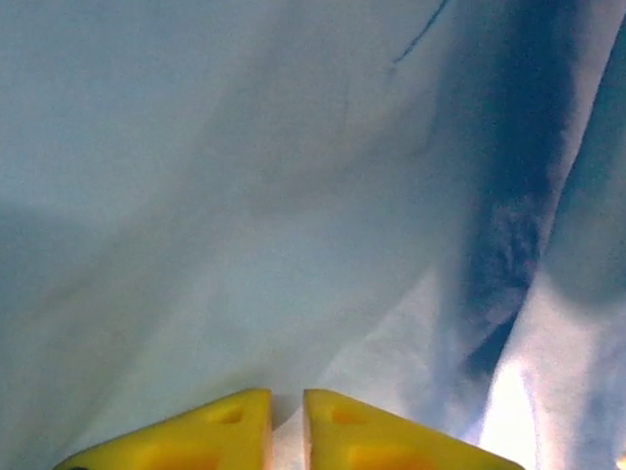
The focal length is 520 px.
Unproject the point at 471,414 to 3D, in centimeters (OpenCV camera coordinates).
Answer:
(3.9, 4.5, 13.2)

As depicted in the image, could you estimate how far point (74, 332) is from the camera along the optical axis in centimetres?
7.7

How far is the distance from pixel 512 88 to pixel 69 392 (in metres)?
0.113

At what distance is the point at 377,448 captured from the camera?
7.2cm

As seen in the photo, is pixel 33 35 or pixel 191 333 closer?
pixel 33 35

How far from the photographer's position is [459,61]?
11.4 cm

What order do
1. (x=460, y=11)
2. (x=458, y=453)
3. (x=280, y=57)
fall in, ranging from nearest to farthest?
(x=458, y=453)
(x=280, y=57)
(x=460, y=11)

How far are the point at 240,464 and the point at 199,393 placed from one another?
0.027m

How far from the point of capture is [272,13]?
0.088 meters

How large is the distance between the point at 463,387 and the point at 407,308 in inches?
1.11

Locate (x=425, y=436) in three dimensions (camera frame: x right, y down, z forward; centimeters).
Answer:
(1.6, 2.8, 7.4)

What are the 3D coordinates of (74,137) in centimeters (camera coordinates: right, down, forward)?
(-3.5, -1.4, 7.4)

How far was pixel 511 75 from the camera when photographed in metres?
0.123

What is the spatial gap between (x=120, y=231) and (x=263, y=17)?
0.043m

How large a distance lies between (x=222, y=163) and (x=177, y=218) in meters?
0.012

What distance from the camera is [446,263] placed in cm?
12.2

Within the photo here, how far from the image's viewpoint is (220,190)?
8.9cm

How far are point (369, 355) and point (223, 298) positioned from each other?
40mm

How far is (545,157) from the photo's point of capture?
0.129 metres

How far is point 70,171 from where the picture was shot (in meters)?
0.073

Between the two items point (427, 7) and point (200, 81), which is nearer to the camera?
point (200, 81)

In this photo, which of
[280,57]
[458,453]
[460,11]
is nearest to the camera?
[458,453]

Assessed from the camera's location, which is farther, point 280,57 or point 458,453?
point 280,57
